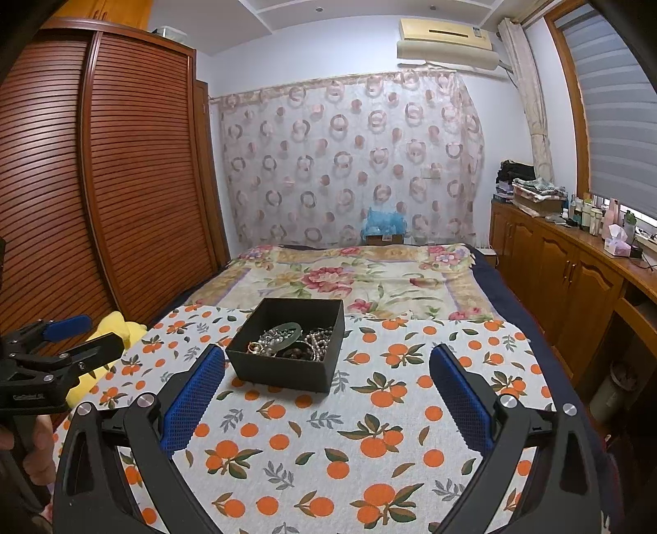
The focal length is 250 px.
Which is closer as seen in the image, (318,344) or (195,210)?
(318,344)

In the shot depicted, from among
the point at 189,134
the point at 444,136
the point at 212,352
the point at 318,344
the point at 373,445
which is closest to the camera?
the point at 212,352

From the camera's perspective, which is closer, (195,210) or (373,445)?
(373,445)

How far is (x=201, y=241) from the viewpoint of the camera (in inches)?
51.38

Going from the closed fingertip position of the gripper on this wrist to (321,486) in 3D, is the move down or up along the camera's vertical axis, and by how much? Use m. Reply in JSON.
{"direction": "down", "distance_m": 0.159}

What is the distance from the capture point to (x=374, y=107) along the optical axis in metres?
1.716

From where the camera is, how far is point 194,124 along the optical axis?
110.6 cm

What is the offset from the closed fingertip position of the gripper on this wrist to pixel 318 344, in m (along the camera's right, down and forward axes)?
(-0.014, 0.059, 0.219)

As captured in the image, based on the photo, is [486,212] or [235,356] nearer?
[235,356]

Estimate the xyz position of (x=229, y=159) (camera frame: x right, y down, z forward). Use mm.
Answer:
(-923, -1111, 2082)

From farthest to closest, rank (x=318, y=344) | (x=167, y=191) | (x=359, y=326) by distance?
(x=167, y=191), (x=359, y=326), (x=318, y=344)

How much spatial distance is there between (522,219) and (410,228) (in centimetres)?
97.7

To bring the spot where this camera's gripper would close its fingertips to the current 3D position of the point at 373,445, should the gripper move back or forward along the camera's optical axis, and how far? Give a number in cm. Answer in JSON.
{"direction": "forward", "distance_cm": 8.3}

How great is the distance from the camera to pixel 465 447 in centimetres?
18.6

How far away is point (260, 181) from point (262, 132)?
1.525 ft

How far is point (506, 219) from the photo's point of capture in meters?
1.612

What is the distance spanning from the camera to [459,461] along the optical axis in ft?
0.568

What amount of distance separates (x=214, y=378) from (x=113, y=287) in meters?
0.990

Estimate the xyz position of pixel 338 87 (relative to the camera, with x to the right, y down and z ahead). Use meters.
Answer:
(0.093, -1.583, 1.681)

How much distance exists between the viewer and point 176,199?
1.073m

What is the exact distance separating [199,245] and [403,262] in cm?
113.3

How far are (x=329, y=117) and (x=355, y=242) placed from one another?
1132 mm

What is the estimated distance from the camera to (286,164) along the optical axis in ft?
6.682

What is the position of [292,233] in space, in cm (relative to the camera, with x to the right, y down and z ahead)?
(-32.1, -40.6, 229.8)

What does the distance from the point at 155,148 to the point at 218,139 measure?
53.36 inches

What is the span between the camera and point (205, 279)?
1335 millimetres

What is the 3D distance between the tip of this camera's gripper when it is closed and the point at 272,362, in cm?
17.0
